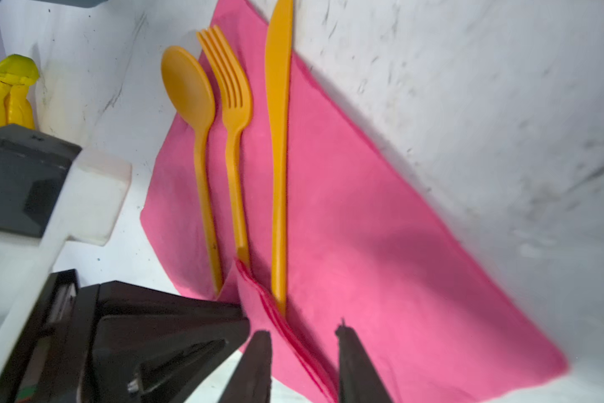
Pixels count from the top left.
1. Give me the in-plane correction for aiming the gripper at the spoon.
Left by 2.5 inches / up by 2.4 inches
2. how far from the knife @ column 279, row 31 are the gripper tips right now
Roughly 4.7 inches
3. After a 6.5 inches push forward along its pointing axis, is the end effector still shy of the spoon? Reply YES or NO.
NO
